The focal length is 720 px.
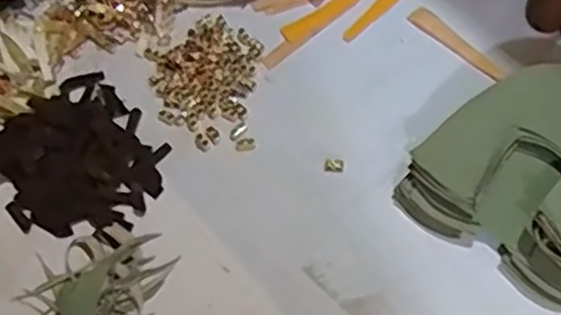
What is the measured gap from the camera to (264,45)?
703 mm

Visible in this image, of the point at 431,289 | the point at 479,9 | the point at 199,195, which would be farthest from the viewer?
the point at 479,9

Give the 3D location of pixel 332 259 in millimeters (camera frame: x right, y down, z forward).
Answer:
(43, 85, 593)

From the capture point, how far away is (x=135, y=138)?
661mm

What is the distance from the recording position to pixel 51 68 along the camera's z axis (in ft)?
2.32

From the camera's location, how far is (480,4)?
703mm

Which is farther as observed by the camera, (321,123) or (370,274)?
(321,123)

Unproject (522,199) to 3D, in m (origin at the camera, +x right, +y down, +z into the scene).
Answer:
(0.200, 0.035, 0.589)

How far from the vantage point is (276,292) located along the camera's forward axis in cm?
58.4

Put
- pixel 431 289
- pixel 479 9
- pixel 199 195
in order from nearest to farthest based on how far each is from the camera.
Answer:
pixel 431 289, pixel 199 195, pixel 479 9

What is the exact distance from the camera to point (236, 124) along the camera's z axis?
0.66m

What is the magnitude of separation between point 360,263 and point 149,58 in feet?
0.96

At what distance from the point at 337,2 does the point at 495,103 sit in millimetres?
207

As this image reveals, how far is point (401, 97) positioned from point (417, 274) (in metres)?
0.17

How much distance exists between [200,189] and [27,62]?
0.730 feet

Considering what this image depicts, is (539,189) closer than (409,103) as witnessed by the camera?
Yes

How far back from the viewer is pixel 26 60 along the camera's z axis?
2.320 ft

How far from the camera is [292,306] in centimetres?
57.8

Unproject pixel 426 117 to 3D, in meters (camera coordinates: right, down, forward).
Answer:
(0.134, -0.036, 0.653)

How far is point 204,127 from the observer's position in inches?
26.12

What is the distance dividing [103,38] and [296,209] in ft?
0.90

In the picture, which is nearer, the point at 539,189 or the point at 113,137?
the point at 539,189

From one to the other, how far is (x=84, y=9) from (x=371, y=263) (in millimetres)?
388
